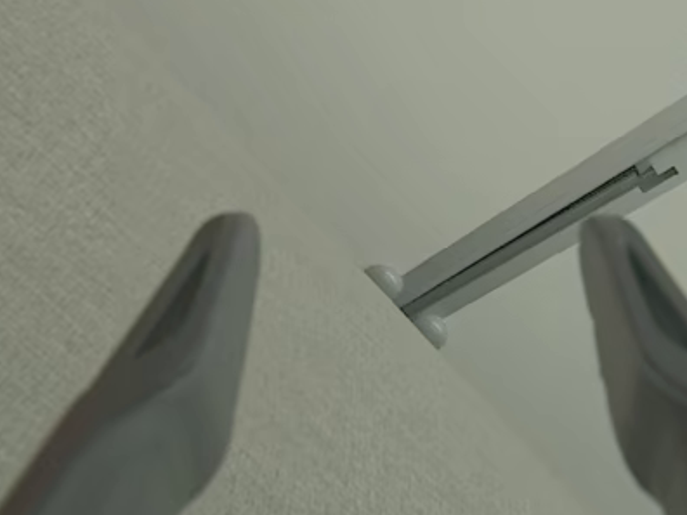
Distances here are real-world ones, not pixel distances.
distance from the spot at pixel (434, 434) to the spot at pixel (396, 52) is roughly 36 cm
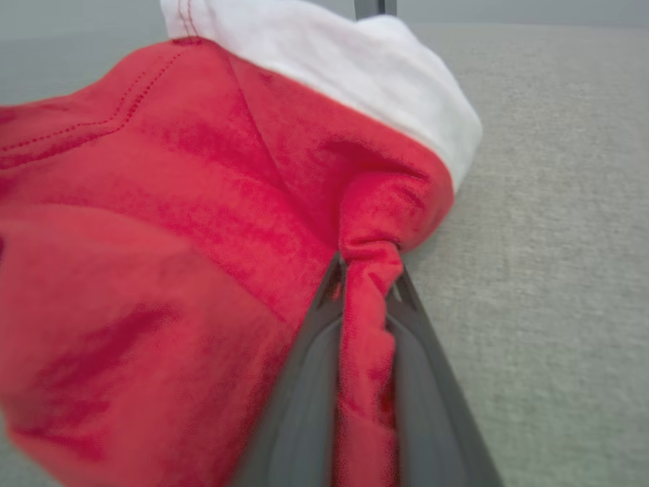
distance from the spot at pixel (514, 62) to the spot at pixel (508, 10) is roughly 36 cm
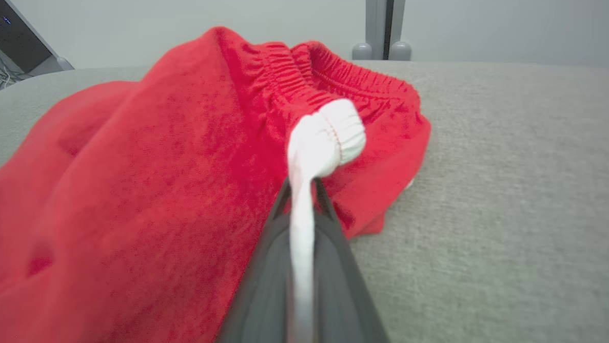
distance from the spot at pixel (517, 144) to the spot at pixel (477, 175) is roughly 4 cm
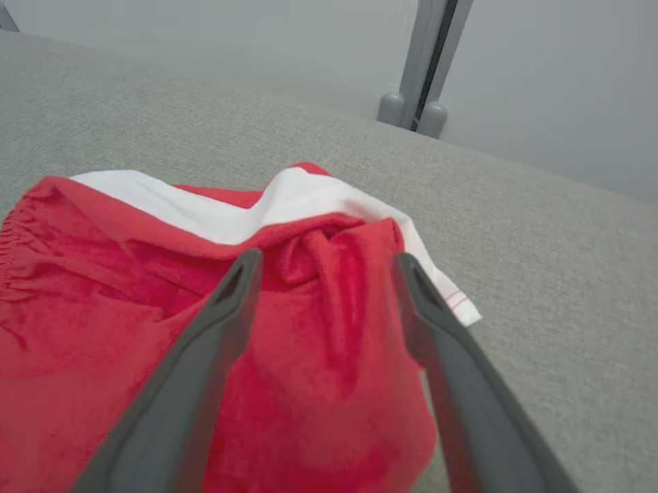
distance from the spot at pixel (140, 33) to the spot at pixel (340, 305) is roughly 77 cm
